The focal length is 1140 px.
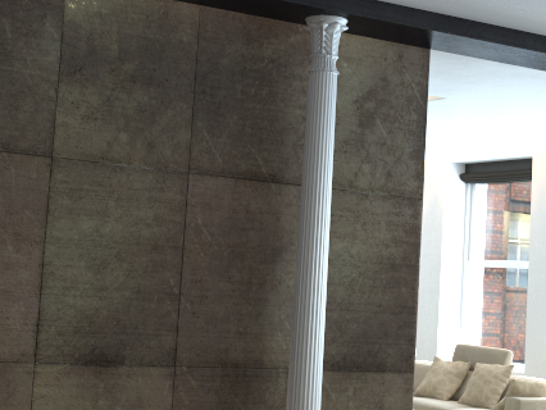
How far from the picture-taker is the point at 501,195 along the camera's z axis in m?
13.2

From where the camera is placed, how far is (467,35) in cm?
636

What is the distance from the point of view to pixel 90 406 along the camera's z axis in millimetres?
5638

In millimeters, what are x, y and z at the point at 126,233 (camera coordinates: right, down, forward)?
(-746, 146, 5755)

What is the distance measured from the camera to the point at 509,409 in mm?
10146

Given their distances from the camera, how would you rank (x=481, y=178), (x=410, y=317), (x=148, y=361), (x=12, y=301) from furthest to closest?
1. (x=481, y=178)
2. (x=410, y=317)
3. (x=148, y=361)
4. (x=12, y=301)

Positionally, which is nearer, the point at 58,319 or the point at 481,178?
the point at 58,319

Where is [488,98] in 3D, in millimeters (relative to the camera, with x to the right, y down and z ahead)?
(1684, -838, 8921)

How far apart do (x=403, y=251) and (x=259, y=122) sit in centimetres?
119

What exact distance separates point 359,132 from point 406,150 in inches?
13.6

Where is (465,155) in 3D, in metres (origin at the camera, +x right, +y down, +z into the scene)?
(2.16, -0.56, 12.82)

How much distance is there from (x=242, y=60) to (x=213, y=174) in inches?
25.5

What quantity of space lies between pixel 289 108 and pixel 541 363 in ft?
21.7

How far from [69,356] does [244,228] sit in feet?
3.82

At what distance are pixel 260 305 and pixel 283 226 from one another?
1.48ft

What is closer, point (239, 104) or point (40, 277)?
point (40, 277)

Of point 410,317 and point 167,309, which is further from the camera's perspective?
point 410,317

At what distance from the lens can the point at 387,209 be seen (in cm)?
658

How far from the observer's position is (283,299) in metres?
6.22

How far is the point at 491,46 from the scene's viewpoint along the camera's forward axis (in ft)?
21.5

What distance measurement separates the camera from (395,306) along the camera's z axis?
6597 mm

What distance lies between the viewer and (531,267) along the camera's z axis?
39.9ft

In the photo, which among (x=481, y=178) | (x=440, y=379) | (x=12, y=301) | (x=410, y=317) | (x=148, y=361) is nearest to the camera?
(x=12, y=301)
